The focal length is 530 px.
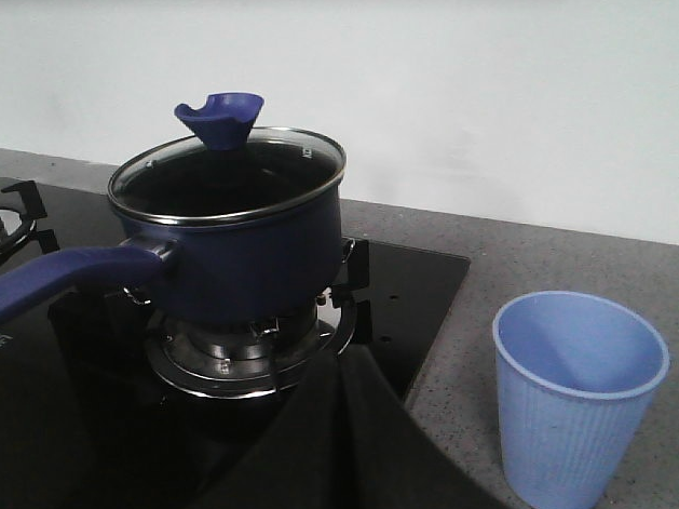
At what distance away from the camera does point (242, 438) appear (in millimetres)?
357

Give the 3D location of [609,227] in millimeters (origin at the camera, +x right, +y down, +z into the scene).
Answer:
(289, -29, 566)

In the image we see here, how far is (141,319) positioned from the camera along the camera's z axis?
450mm

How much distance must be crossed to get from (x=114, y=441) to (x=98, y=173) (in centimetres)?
54.0

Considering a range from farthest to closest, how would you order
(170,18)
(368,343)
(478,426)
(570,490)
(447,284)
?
(170,18)
(447,284)
(368,343)
(478,426)
(570,490)

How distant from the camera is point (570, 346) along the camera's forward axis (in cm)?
30.7

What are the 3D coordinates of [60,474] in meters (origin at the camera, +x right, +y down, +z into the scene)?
(-0.176, 0.139, 0.343)

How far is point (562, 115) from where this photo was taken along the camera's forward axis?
527mm

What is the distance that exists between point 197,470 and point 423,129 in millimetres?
411

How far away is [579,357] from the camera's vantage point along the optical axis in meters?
0.305

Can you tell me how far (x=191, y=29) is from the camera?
0.627 metres

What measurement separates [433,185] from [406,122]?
0.262ft

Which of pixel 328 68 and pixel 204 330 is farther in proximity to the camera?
pixel 328 68

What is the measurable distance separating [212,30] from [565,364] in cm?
52.9

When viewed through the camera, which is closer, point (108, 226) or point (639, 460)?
point (639, 460)

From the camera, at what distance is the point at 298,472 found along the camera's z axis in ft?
0.228

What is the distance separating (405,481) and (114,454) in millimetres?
341

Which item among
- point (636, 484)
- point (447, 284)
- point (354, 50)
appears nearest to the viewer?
point (636, 484)

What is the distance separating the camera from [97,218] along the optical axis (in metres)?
0.659

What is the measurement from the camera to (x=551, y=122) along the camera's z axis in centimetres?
53.4

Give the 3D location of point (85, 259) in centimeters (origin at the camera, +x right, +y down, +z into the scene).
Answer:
(-13.3, 0.3, 28.2)

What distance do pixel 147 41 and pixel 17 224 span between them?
275 mm

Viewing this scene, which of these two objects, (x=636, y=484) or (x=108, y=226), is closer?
(x=636, y=484)
